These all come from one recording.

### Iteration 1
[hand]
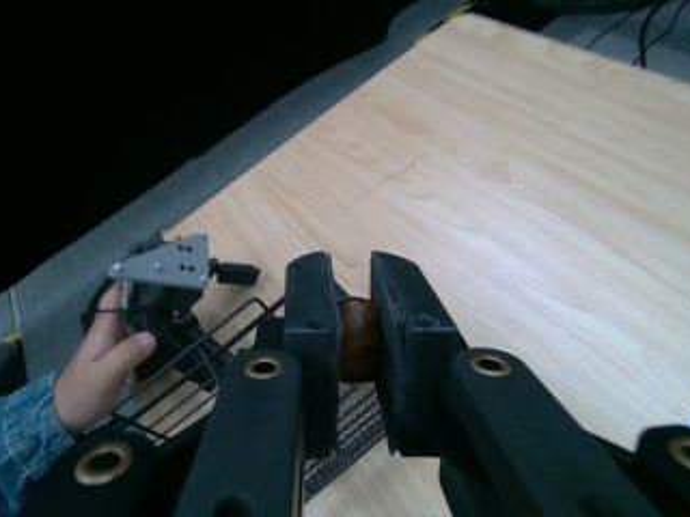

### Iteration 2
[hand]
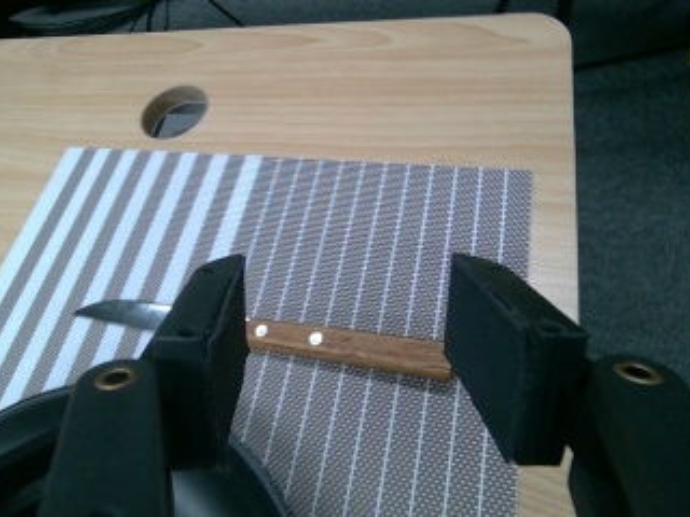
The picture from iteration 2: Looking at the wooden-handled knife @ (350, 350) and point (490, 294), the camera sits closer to point (490, 294).
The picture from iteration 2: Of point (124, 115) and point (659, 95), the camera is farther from point (659, 95).
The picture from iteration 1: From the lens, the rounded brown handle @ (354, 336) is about 0.094 metres away.
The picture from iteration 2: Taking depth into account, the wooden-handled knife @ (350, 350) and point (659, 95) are 1.145 metres apart.
